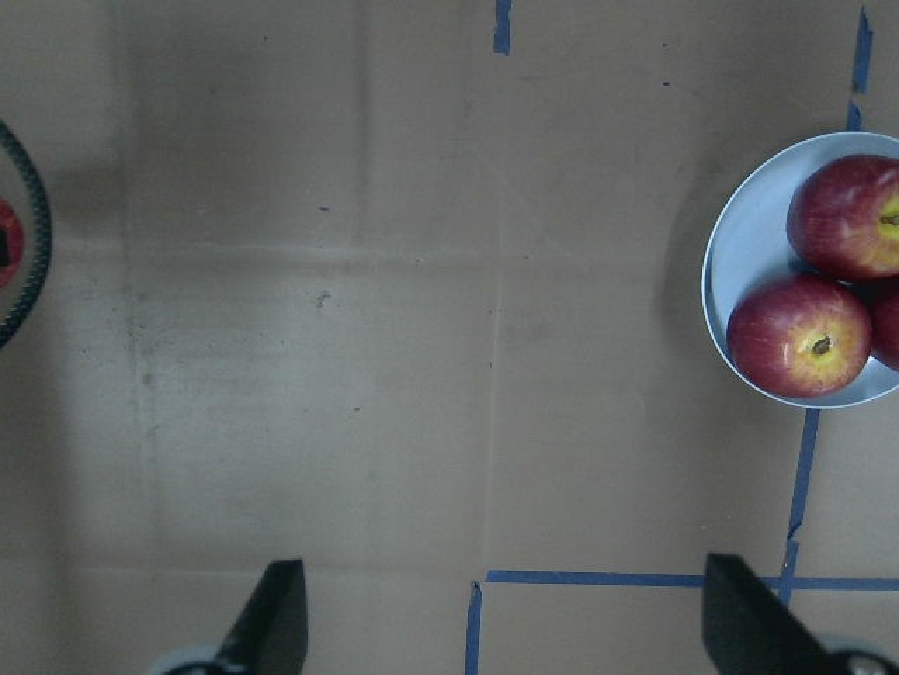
The apple at (801, 329): how far above or below the gripper axis, as the wrist camera sees it in centimeters? Answer in a sentence.
Answer:
Offset is 4.2 centimetres up.
Would moving the gripper 10 centimetres in its pointing direction leave it still before the apple at (801, 329)? Return a boolean.
Answer:
True
What direction, left or right, puts the gripper in line with the apple at (801, 329)? Tell me briefly.
Answer:
My answer: right.
